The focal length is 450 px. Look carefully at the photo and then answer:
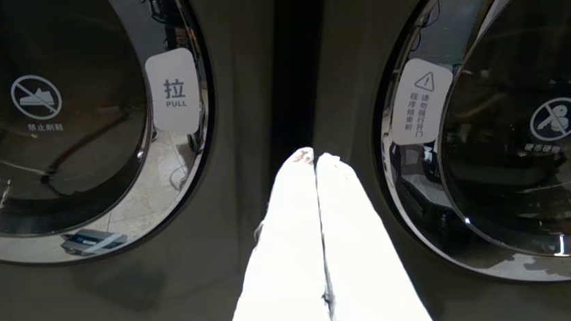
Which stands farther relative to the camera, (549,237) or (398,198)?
(549,237)

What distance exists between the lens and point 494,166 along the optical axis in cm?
56.1

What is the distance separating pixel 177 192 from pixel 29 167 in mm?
188

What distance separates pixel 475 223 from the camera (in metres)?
0.596

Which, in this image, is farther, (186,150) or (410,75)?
(186,150)

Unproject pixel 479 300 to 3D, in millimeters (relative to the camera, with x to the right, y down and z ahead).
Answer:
(303, 218, 700)

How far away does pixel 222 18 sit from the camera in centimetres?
46.7

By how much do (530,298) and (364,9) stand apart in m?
0.533

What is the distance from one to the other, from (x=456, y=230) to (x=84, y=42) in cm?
50.1

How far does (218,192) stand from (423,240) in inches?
11.19

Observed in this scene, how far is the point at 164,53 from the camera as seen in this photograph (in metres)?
0.478

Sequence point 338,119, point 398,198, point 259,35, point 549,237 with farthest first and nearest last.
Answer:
point 549,237, point 398,198, point 338,119, point 259,35

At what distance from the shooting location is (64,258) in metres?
0.638

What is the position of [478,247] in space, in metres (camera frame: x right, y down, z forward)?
(0.264, 0.119, 0.619)

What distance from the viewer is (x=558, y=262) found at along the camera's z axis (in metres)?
0.633

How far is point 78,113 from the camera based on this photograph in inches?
20.55

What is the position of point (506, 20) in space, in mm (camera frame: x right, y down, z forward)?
(215, -135, 459)

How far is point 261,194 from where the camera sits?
2.002 feet

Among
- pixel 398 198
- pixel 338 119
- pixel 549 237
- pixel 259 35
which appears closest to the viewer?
pixel 259 35

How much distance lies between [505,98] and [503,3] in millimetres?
108

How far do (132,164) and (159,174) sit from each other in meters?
0.035

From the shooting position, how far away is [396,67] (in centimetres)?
48.3

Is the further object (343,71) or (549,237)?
(549,237)
